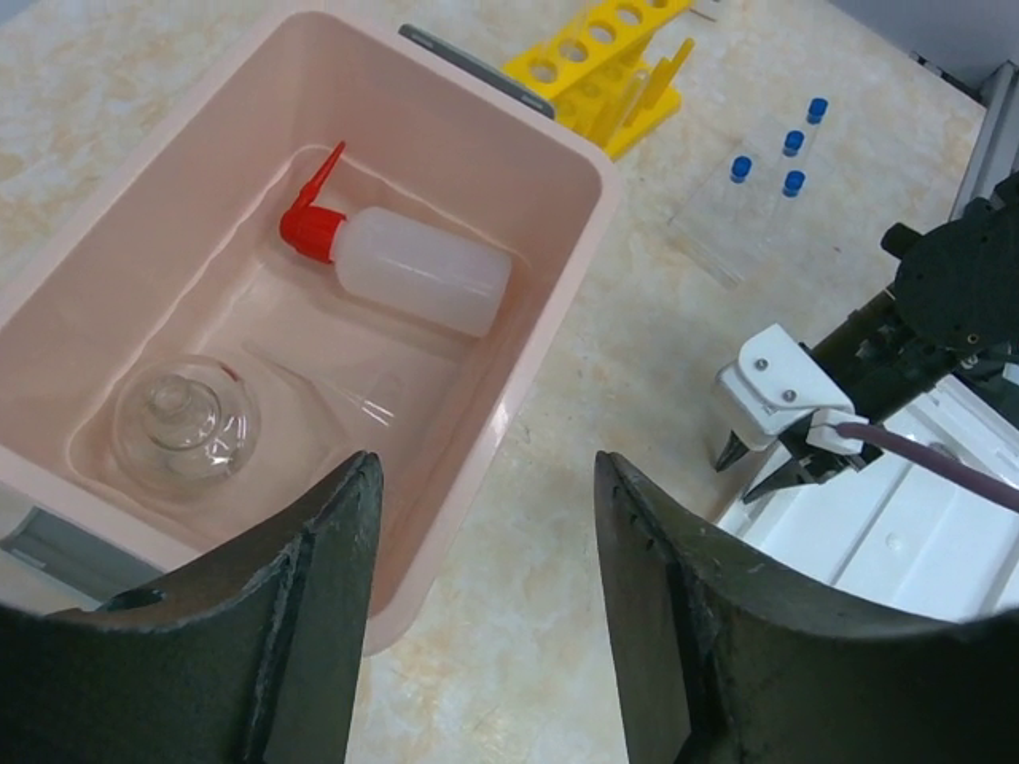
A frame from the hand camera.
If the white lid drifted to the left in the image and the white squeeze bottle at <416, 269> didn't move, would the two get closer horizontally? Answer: yes
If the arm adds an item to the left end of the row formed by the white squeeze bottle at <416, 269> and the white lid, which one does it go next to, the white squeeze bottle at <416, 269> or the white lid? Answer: the white squeeze bottle
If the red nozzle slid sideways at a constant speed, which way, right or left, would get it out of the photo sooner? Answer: left
